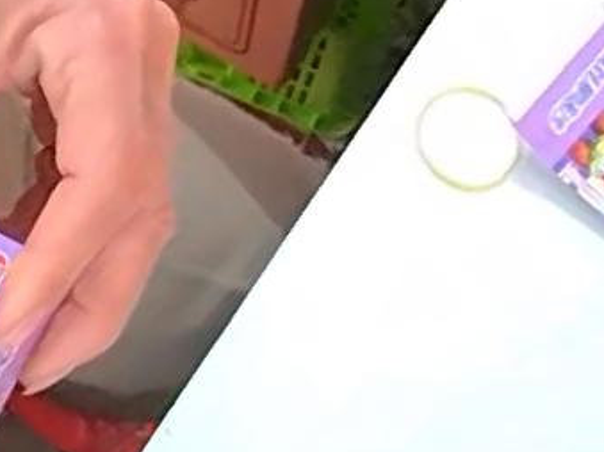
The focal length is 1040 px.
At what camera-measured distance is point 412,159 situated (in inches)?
16.87

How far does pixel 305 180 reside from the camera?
56.6 centimetres

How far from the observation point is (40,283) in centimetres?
22.7

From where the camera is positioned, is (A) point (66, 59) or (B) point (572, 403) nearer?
(A) point (66, 59)

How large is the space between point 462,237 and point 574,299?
1.85 inches

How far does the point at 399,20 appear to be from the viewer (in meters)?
1.18

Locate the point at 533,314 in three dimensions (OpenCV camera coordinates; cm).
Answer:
(8.6, 3.3, 41.3)

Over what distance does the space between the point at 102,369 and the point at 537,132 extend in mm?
247

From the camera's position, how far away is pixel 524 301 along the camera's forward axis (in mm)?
414

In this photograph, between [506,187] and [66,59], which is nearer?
[66,59]

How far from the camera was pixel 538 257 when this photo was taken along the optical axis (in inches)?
16.44

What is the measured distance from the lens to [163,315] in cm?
52.8

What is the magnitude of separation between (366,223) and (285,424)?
86 millimetres

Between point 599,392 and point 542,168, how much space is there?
87mm

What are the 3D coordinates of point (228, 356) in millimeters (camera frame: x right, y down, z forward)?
(-28, 50, 400)

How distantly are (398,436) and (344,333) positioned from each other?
4.3 cm

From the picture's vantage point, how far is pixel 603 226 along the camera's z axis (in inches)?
16.62

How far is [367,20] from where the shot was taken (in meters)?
1.17

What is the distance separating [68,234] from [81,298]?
0.089 ft

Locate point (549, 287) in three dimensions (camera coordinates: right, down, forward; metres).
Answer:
(0.093, 0.023, 0.415)
